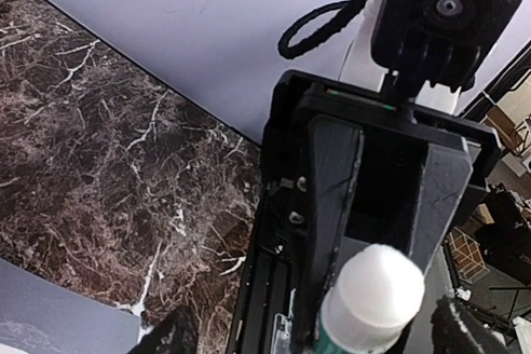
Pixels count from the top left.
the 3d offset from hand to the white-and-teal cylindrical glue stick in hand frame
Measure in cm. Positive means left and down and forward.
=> -1.2, -2.1, -0.9
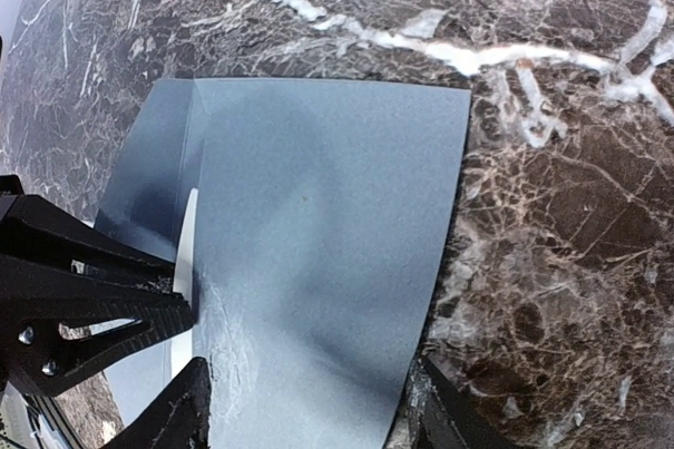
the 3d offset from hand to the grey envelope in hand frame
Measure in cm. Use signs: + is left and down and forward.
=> -0.5, -3.9, 3.9
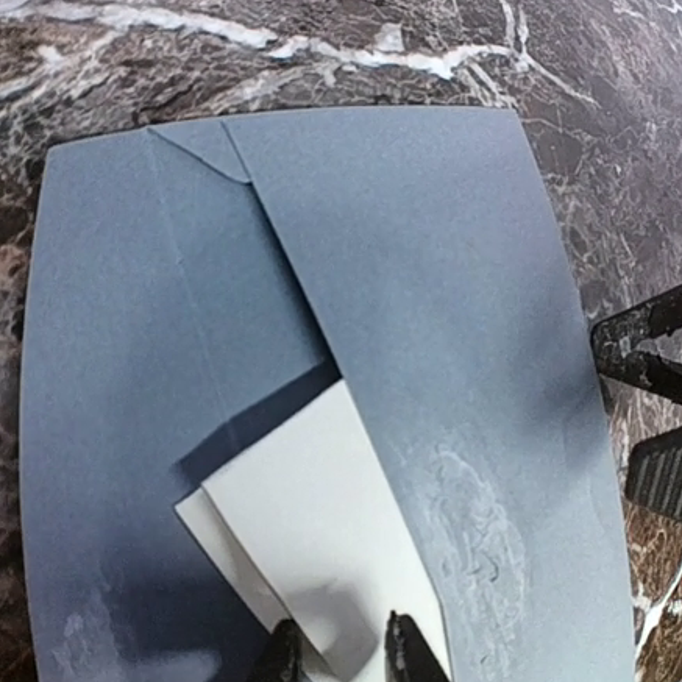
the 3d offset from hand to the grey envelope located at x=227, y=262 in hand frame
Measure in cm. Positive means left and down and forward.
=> 2.2, -6.4, 3.1
